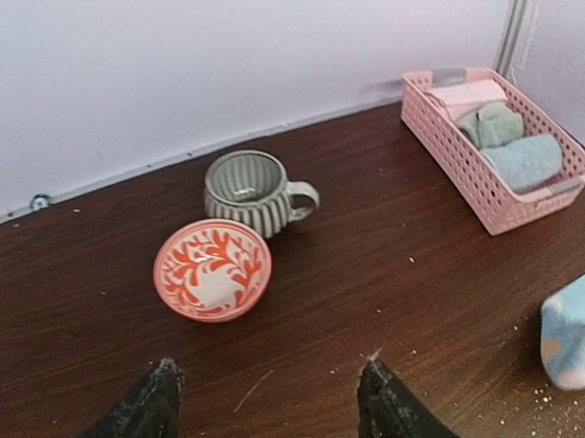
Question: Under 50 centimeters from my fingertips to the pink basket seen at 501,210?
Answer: yes

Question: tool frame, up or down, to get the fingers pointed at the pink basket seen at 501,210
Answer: down

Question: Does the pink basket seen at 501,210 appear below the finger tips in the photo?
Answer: no

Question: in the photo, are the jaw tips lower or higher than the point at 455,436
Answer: higher

